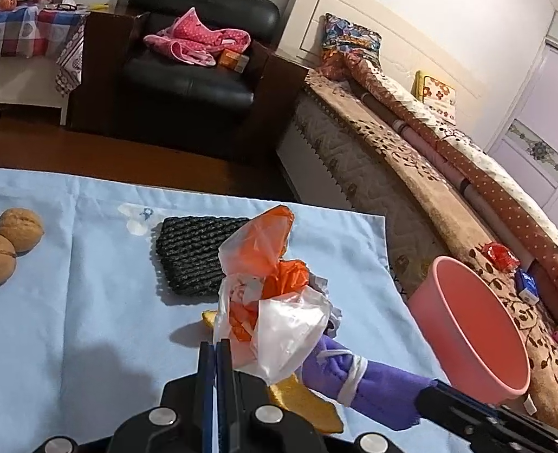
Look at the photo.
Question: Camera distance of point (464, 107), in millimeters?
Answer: About 2293 millimeters

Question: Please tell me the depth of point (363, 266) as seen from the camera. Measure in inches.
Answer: About 14.6 inches

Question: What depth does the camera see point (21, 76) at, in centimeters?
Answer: About 100.7 centimeters

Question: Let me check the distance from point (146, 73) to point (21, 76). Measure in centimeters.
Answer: About 57.8 centimeters

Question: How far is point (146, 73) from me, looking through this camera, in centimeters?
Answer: About 114.3 centimeters

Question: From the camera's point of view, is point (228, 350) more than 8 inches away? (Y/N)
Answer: N

